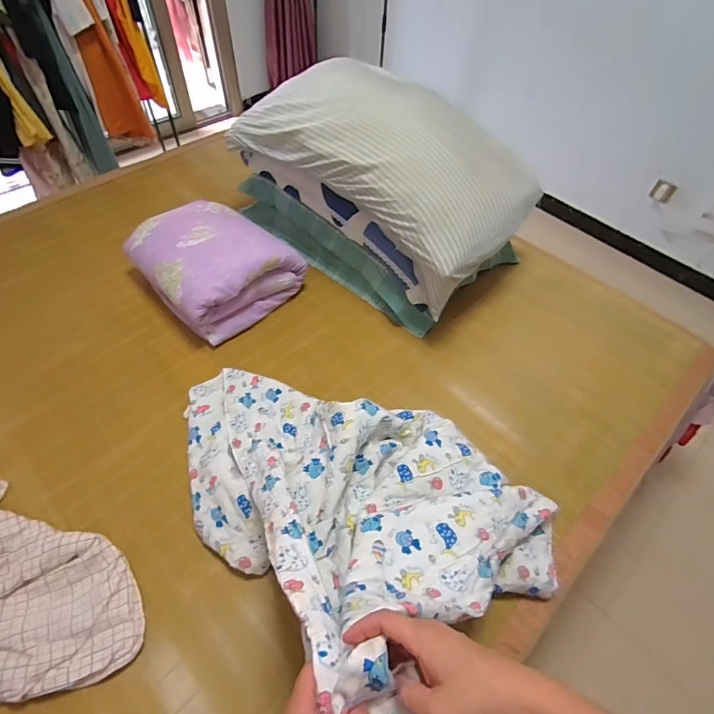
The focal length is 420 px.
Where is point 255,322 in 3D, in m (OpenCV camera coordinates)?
(-0.255, -0.086, 1.069)

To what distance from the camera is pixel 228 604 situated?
69.7 cm

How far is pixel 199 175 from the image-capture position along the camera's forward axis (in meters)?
1.57

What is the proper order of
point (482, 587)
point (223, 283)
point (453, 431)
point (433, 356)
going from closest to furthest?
point (482, 587) → point (453, 431) → point (223, 283) → point (433, 356)

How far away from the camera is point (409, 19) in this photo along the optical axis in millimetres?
2220

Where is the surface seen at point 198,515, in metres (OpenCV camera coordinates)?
(-0.282, 0.282, 0.751)

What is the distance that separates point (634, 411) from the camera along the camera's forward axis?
3.208 feet

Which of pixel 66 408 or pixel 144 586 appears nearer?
pixel 144 586

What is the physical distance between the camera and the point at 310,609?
0.44 m

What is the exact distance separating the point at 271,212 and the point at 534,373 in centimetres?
85.4

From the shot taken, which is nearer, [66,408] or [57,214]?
[66,408]

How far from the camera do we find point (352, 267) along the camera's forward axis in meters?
1.13

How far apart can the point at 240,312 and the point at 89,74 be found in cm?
124.7

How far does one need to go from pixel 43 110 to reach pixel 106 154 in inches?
10.02

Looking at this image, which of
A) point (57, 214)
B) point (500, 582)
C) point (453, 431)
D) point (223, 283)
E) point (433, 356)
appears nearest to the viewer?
point (500, 582)

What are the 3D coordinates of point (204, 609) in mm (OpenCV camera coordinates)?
(-250, 412, 691)

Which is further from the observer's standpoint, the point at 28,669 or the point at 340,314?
the point at 340,314

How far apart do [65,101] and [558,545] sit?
2.08 meters

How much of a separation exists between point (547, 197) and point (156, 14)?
2.27 meters

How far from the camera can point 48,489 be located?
79.8 centimetres

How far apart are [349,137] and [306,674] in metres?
0.92

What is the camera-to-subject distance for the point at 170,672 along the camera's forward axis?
64.6cm

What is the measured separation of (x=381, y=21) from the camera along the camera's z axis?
7.362 feet
